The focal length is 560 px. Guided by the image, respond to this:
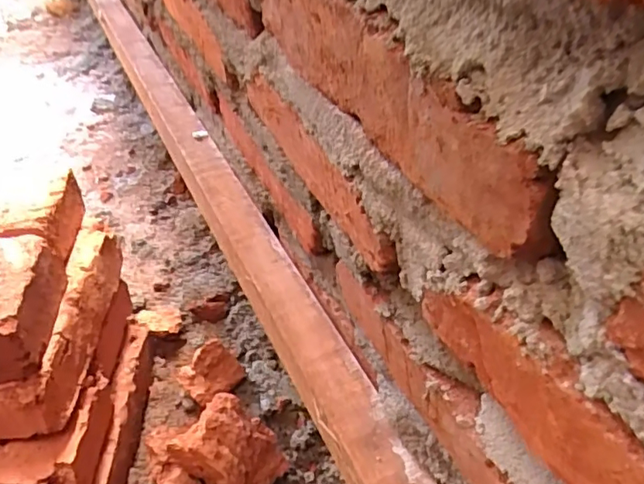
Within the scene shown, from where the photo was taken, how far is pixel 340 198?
267 millimetres

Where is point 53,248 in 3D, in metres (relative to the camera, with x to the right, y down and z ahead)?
(-0.205, 0.005, 0.426)

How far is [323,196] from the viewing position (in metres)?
0.30

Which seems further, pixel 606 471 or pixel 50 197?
pixel 50 197

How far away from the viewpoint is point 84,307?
0.44 meters

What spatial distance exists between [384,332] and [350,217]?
0.210ft

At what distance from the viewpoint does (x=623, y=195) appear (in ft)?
0.38

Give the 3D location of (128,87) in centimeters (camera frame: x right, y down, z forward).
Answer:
(-30.5, -24.4, 88.0)

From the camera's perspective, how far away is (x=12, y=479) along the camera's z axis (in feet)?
1.24

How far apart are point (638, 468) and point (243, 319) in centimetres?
45.7

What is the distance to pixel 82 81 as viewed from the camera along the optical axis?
2.962 feet

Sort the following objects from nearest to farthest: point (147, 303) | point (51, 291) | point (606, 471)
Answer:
1. point (606, 471)
2. point (51, 291)
3. point (147, 303)

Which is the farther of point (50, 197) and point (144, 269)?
point (144, 269)

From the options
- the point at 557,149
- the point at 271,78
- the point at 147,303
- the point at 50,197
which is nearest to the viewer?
the point at 557,149

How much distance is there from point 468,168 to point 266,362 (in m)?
0.41

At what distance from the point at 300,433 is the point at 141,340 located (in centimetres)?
17.6

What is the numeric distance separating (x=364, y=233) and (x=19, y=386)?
0.861 ft

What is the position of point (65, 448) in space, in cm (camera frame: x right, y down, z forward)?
(-18.1, 14.6, 39.3)

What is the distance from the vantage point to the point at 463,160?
0.529 ft

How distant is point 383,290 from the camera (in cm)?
28.1

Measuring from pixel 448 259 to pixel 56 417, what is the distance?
0.31m

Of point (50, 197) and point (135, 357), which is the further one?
point (135, 357)

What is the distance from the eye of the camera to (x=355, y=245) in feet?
0.91
